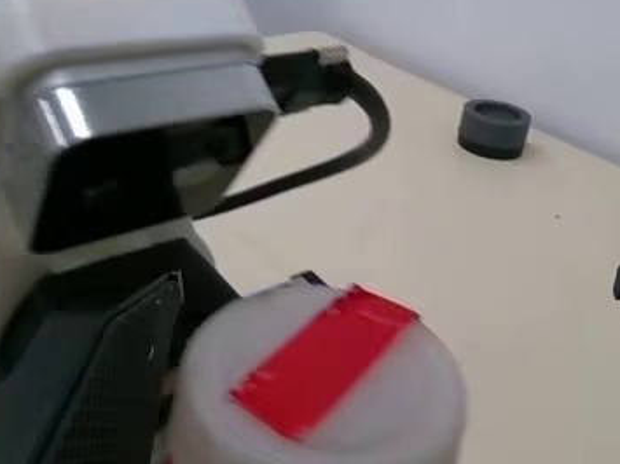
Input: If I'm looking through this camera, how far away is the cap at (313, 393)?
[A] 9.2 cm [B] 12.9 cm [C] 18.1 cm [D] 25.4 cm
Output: A
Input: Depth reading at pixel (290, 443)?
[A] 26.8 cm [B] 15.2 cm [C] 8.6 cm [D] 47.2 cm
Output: C
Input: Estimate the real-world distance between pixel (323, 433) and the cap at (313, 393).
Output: 0.6 cm
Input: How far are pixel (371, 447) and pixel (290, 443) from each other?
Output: 1.0 cm
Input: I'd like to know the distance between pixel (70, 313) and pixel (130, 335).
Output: 0.7 cm
